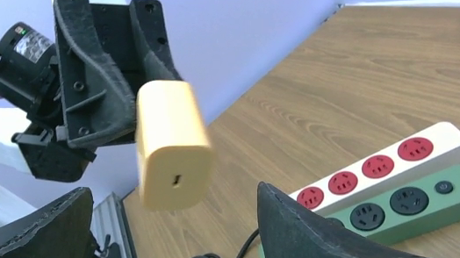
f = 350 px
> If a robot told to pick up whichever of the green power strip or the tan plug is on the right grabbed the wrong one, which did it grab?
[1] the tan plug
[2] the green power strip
1
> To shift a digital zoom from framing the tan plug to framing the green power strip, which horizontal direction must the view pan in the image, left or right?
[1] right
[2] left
1
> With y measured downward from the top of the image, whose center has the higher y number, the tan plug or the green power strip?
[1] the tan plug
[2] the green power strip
2
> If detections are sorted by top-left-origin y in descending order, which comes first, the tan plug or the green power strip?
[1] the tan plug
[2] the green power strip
2
